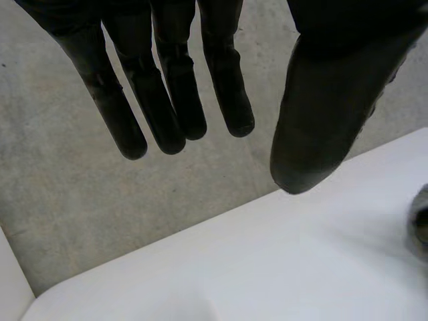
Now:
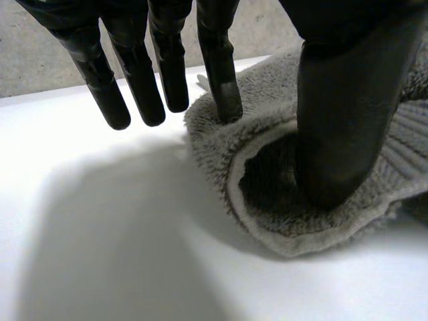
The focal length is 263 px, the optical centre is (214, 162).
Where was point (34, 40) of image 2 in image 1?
[195, 184]
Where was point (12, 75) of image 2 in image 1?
[181, 214]
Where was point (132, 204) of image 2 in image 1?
out of view
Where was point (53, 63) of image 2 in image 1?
[208, 197]
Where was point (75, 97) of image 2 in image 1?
[236, 231]
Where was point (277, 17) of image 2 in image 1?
[389, 105]
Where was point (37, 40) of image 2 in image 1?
[197, 183]
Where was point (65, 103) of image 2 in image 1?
[232, 240]
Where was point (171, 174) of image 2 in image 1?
out of view
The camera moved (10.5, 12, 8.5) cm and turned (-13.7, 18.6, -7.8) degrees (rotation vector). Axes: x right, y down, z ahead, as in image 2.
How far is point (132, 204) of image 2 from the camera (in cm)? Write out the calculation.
Match in image 1: out of view, so can't triangulate
Estimated depth ≈ 24.8 cm
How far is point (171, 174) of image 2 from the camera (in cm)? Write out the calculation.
Match in image 1: out of view, so can't triangulate
Estimated depth ≈ 29.2 cm
